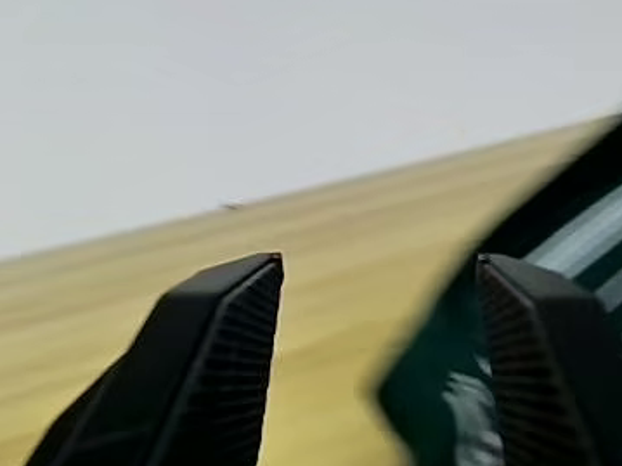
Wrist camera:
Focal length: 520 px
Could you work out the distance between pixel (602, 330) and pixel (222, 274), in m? 0.055 metres
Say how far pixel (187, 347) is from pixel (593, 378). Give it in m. 0.048 metres
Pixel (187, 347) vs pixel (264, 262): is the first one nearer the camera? Yes
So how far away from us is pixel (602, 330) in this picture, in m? 0.065 metres
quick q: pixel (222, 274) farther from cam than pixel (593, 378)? Yes
